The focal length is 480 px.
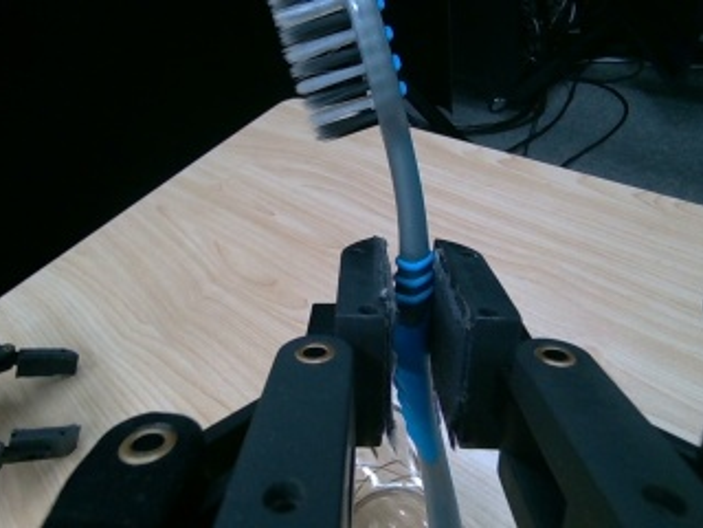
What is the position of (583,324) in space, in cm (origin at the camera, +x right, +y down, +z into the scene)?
(15.2, 4.0, 30.8)

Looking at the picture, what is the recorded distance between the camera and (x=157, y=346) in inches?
15.42

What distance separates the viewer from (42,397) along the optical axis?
1.267ft

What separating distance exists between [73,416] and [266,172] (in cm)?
29.4

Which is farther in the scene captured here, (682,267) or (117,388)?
(117,388)

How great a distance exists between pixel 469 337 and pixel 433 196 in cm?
36.6

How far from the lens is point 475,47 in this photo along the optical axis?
1562 mm

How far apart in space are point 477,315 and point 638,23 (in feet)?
5.433

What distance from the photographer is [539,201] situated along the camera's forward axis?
393mm

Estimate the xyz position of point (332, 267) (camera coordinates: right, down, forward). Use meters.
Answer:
(-0.015, 0.003, 0.401)

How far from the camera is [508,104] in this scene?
1.538 metres

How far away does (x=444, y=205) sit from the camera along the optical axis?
0.419m

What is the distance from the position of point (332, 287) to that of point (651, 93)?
5.041 feet

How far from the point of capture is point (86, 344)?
16.33 inches

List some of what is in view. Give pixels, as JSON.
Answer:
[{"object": "toothbrush", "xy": [400, 166]}]

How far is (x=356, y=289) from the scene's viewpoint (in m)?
0.085

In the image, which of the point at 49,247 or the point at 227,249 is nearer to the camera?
the point at 227,249

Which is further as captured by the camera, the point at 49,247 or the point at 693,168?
the point at 693,168
